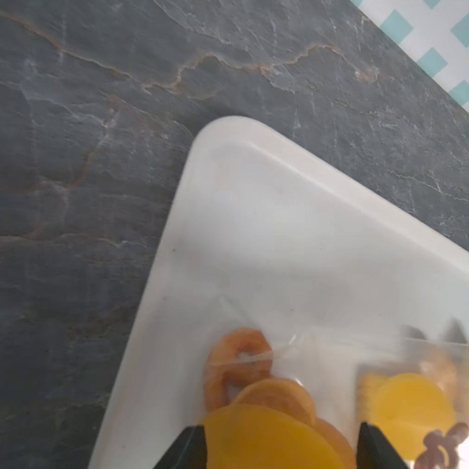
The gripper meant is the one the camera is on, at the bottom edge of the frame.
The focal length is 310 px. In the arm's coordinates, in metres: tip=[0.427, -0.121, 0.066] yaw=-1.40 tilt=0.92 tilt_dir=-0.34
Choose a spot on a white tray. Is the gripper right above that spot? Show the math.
White tray: pixel (281, 237)
Where the gripper would land: (215, 422)
Error right in the image ≈ 0.032 m
Error up in the image ≈ 0.088 m
Image right, in the arm's axes = (cos(yaw), sin(yaw)) = (cos(-1.40), sin(-1.40)) = (0.170, -0.985)
Image up, in the arm's axes = (-sin(yaw), cos(yaw)) = (0.985, 0.170)
Move = error right × image right + error up × image up = 0.032 × (0.170, -0.985) + 0.088 × (0.985, 0.170) = (0.092, -0.017) m
Goal = tip + move = (0.427, -0.121) + (0.092, -0.017) = (0.519, -0.138) m
Length of the move = √(0.092² + (-0.017)²) = 0.094 m
Lined up (within 0.02 m)? 0.094 ≥ 0.02, so no
